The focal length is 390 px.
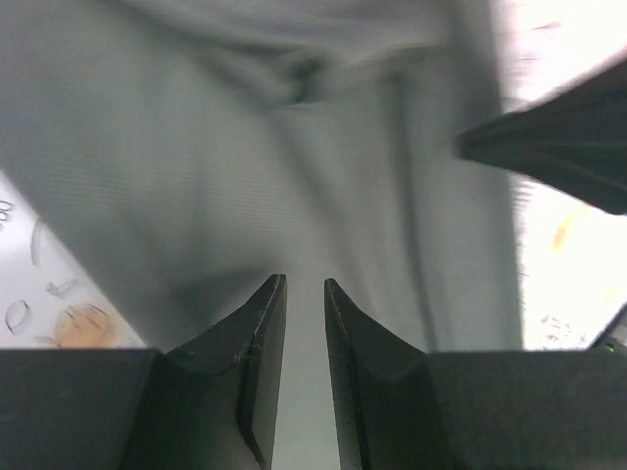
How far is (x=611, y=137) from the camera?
138 mm

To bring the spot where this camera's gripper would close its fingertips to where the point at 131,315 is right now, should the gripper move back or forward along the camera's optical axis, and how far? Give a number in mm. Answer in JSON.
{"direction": "back", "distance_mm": 21}

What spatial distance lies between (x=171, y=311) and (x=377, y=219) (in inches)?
4.07

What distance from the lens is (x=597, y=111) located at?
0.470 feet

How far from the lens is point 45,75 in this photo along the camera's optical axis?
0.319 feet

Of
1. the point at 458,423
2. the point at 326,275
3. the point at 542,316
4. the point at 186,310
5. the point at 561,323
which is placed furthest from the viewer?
the point at 561,323

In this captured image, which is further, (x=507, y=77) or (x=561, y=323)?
(x=561, y=323)

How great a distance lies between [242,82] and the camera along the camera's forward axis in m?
0.132

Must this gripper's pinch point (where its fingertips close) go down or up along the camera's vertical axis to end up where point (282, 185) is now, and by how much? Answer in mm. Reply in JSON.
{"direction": "up", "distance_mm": 39}

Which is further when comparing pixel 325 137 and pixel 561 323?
pixel 561 323

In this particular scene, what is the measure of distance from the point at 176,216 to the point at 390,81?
0.363ft

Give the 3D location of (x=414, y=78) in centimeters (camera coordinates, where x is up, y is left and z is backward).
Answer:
(7.5, -5.1, -17.8)

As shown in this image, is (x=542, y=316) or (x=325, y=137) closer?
(x=325, y=137)

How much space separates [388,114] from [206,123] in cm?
8.7

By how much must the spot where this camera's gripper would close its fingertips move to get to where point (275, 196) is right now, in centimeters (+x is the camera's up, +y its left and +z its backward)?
(3.5, 1.0, -0.2)

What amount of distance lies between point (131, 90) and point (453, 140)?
0.526ft

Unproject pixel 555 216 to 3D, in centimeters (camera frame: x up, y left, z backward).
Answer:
(1.7, -19.9, -30.3)

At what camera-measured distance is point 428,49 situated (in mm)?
176

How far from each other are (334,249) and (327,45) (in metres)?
0.084

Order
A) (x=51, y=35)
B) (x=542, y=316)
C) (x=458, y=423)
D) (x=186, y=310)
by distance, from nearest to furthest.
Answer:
(x=458, y=423)
(x=51, y=35)
(x=186, y=310)
(x=542, y=316)

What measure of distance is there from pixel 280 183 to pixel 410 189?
0.256ft

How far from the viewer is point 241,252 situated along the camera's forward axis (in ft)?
0.486

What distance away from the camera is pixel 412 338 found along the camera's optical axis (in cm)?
23.3

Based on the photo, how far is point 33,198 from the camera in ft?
0.337

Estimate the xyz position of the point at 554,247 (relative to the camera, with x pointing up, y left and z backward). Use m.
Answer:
(-0.007, -0.211, -0.322)

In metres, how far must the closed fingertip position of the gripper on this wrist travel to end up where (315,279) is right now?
0.026

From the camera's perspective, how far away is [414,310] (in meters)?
0.226
